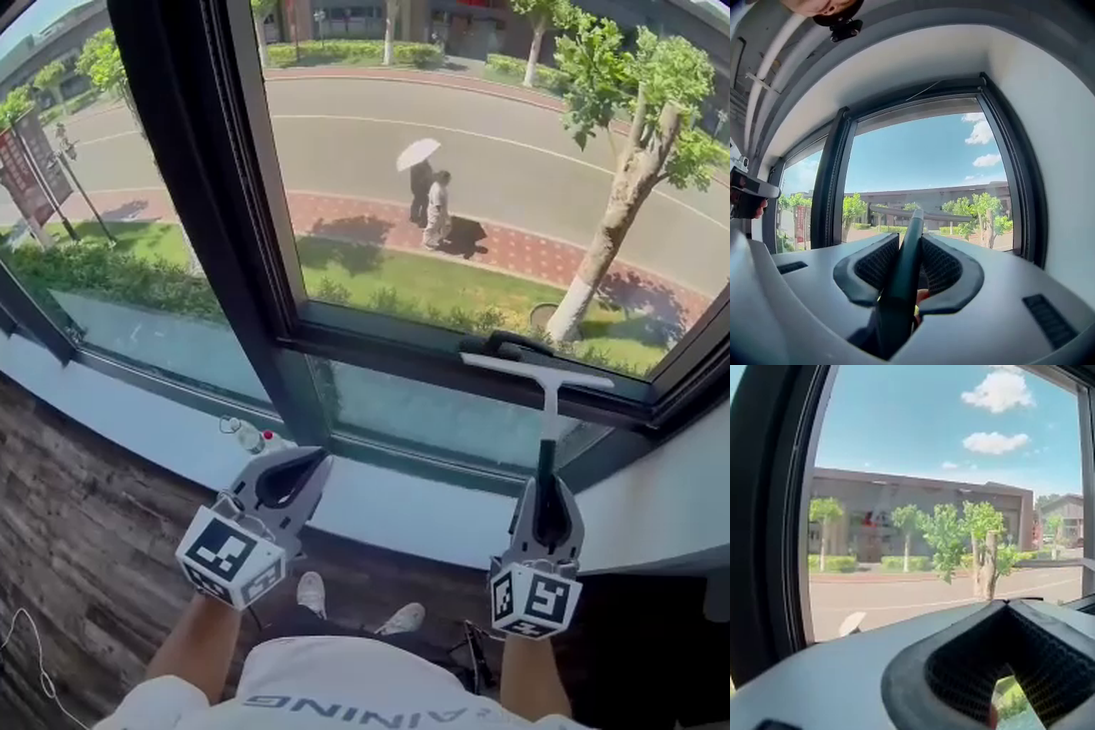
| nearest to cam (the spot at pixel (1065, 598)|the spot at pixel (857, 624)) | The spot at pixel (857, 624) |
| less depth (the spot at pixel (1032, 518) vs the spot at pixel (810, 591)) | The spot at pixel (810, 591) |
| shallower of the spot at pixel (867, 607) and the spot at pixel (847, 414) | The spot at pixel (847, 414) |
